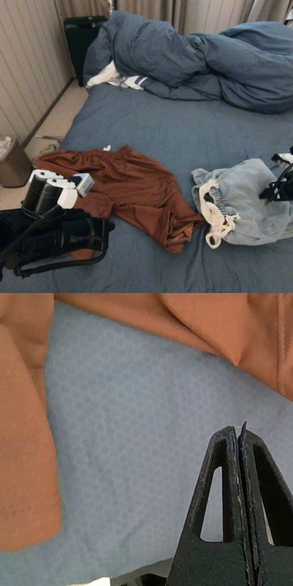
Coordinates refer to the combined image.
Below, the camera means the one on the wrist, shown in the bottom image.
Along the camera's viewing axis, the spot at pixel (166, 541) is 304 mm out.
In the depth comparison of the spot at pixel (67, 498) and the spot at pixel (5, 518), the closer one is the spot at pixel (5, 518).
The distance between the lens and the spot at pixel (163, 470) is 284 mm.
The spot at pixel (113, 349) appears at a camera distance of 262 mm.
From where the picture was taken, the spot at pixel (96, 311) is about 249 mm away.
